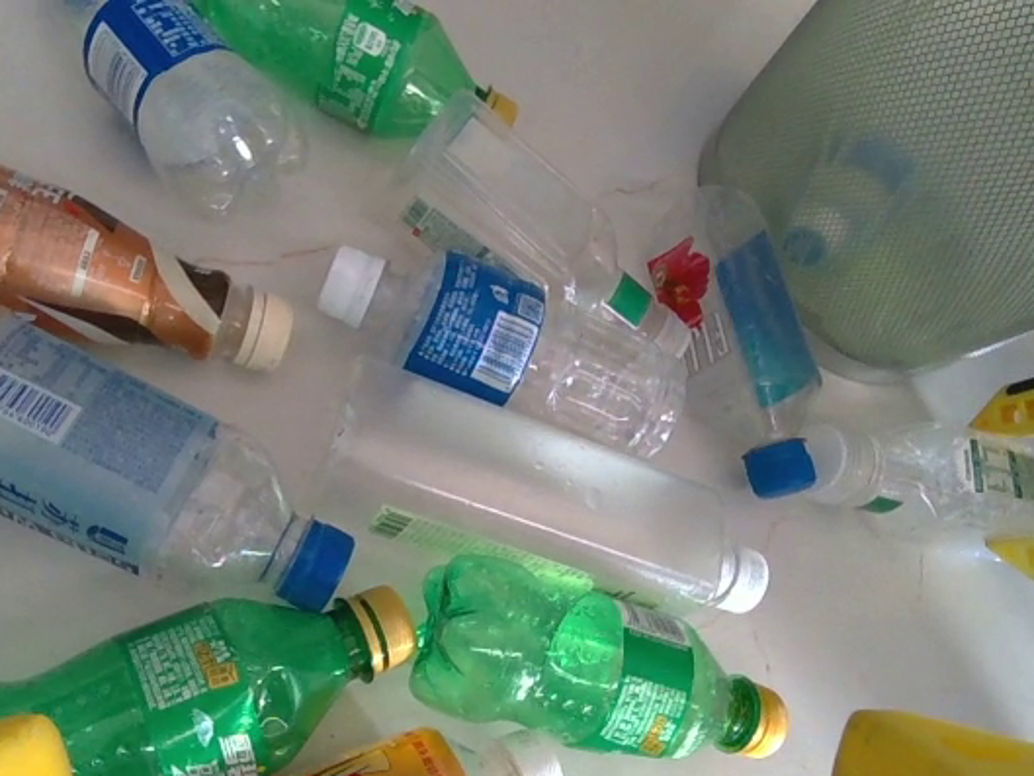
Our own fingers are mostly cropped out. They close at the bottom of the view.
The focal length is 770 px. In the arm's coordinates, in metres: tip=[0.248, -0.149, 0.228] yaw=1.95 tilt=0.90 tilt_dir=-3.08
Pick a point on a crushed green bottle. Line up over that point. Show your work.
Crushed green bottle: pixel (378, 63)
Going straight down, the gripper lands at: (251, 774)
Offset right in the image ≈ 0.030 m
Offset up in the image ≈ 0.301 m
Image right, in the arm's axes = (cos(yaw), sin(yaw)) = (cos(1.95), sin(1.95)) = (-0.370, 0.929)
Image up, in the arm's axes = (-sin(yaw), cos(yaw)) = (-0.929, -0.370)
Move = offset right × image right + offset up × image up = 0.030 × (-0.370, 0.929) + 0.301 × (-0.929, -0.370) = (-0.291, -0.083) m
Target = tip + move = (0.248, -0.149) + (-0.291, -0.083) = (-0.043, -0.232) m
Distance to move = √((-0.291)² + (-0.083)²) = 0.303 m
Lined up to begin with (within 0.02 m)? 0.303 ≥ 0.02, so no
